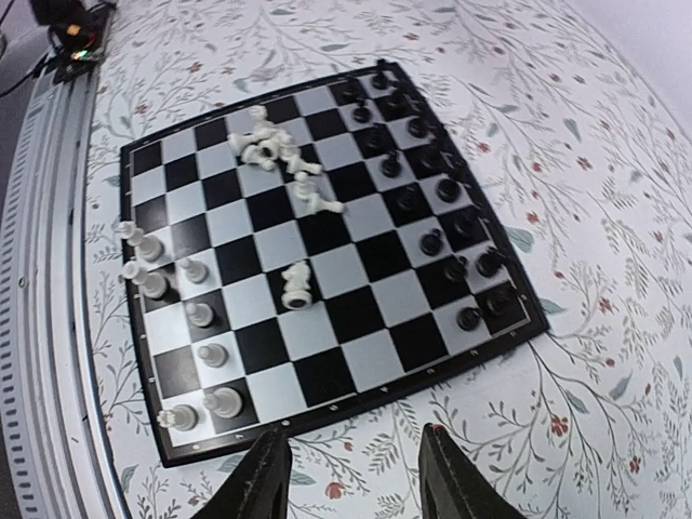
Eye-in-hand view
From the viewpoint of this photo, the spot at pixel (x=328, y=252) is 250 mm away.
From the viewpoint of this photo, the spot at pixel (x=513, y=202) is 284 mm away.
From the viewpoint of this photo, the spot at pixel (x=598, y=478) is 199 mm away.
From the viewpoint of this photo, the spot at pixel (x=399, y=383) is 219 mm away.
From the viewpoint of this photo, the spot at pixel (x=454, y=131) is 312 mm away.
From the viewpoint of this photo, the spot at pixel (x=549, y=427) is 217 mm away.
